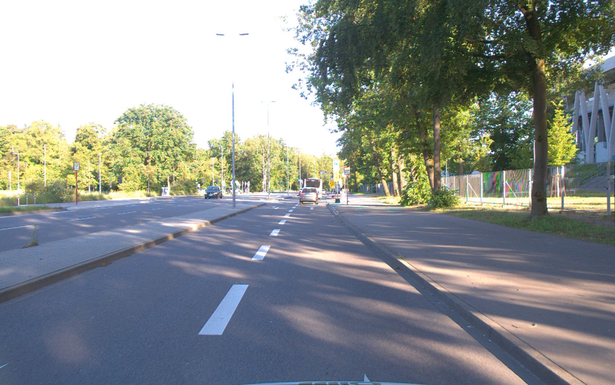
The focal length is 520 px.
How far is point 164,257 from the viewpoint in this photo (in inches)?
451

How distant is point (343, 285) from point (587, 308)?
11.6ft

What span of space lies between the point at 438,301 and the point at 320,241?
320 inches

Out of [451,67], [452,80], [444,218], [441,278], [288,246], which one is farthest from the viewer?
[444,218]

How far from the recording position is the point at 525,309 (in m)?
6.10

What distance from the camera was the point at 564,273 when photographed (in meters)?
8.21

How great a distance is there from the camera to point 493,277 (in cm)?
824

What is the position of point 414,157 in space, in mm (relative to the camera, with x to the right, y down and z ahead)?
(7190, -2165, 36487)

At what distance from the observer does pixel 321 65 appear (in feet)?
52.1

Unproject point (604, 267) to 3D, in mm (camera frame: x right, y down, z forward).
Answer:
(4830, 1224, 8567)

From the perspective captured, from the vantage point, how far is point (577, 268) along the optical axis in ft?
28.3

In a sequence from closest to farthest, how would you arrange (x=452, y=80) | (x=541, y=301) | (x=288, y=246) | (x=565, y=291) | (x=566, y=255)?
1. (x=541, y=301)
2. (x=565, y=291)
3. (x=566, y=255)
4. (x=288, y=246)
5. (x=452, y=80)

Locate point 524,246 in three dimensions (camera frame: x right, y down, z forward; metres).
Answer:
(4.80, 1.22, 11.70)

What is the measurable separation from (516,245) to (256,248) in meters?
6.25

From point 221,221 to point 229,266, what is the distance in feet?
42.0

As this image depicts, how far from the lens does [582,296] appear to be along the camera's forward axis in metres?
6.65

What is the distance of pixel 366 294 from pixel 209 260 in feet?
14.4

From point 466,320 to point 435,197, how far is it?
23831 millimetres

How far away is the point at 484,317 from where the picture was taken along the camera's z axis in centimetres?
608

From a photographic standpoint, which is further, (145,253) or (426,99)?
(426,99)

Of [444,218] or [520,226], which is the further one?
[444,218]

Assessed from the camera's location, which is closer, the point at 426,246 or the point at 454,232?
the point at 426,246

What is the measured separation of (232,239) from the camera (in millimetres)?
15258
